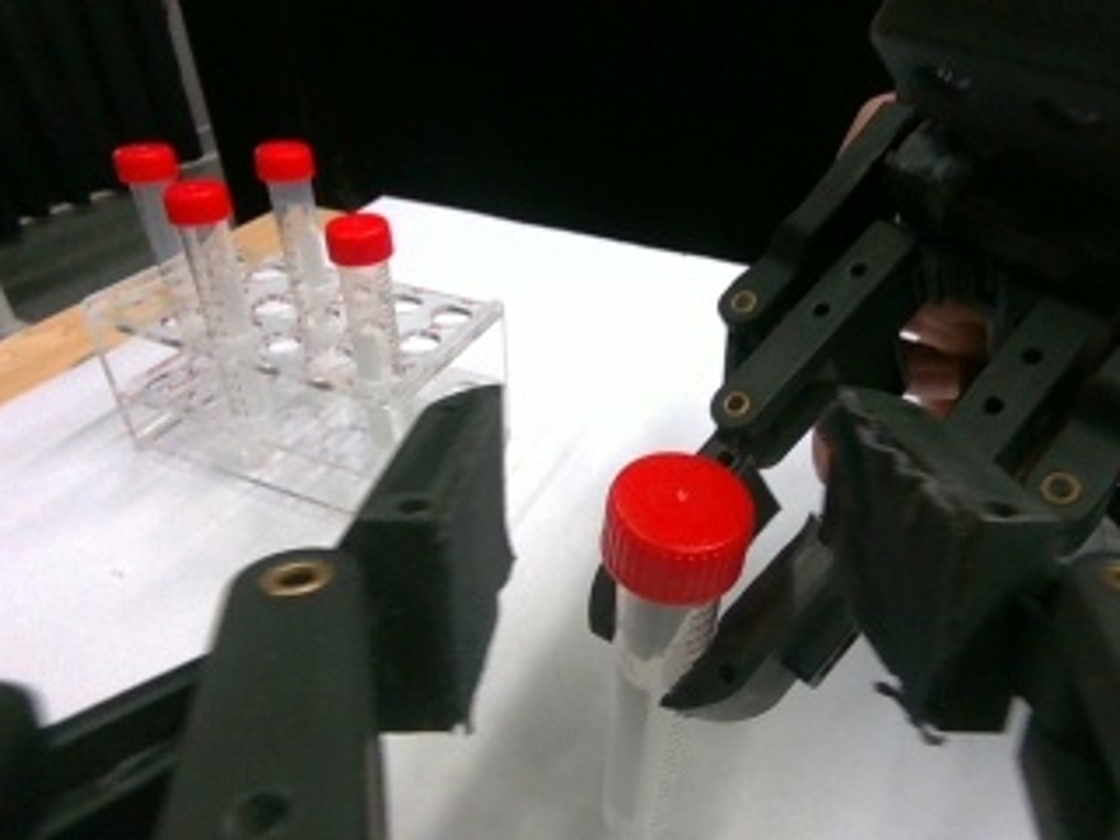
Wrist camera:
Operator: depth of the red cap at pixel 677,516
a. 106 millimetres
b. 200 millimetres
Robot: a
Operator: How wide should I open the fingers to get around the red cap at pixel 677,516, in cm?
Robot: 1.9 centimetres.
